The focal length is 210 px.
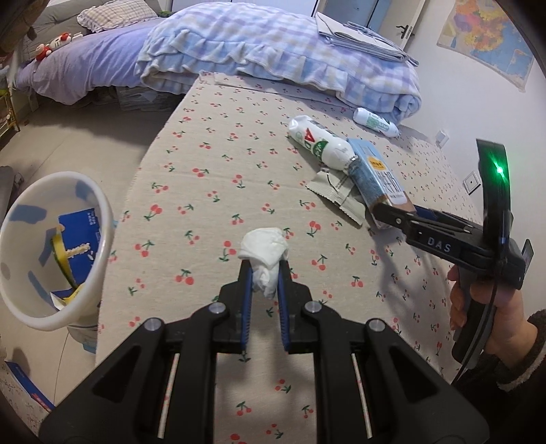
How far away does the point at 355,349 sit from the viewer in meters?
0.060

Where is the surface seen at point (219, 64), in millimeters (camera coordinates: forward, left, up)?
(358, 96, 321)

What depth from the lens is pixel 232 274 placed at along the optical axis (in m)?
0.157

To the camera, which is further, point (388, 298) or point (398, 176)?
point (398, 176)

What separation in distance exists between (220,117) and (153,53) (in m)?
0.313

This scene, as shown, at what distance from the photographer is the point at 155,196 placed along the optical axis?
180 millimetres

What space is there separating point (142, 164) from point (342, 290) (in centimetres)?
23.8

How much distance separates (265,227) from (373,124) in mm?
359

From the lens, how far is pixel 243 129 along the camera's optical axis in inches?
10.65

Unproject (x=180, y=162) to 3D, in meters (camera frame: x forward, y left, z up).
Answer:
(0.210, 0.092, 0.057)

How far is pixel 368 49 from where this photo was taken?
0.306 m

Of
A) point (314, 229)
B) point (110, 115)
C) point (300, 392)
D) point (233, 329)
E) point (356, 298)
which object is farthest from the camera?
point (110, 115)

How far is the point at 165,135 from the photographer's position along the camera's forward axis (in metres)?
0.231

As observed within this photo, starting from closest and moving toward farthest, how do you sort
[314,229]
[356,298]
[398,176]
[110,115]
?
[356,298], [314,229], [398,176], [110,115]

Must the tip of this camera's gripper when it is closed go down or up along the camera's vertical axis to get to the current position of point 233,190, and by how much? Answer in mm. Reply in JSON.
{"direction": "up", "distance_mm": 59}

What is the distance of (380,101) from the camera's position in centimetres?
36.2

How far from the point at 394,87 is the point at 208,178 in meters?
0.418

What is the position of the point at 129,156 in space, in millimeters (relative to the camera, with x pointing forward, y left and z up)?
(595, 467, 201)

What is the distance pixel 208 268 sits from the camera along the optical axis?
155 mm

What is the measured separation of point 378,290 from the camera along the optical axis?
17.7 cm

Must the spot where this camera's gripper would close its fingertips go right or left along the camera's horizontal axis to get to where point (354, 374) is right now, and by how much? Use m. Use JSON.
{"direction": "right", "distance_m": 0.025}

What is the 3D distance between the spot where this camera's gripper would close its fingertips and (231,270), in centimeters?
3.9

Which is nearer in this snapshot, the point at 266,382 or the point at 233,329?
the point at 233,329

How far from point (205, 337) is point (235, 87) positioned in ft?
1.339

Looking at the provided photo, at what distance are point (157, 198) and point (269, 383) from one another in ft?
0.598

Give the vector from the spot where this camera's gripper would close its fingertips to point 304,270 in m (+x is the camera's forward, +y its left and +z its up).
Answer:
(0.043, -0.035, -0.013)

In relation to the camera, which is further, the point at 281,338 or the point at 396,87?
the point at 396,87
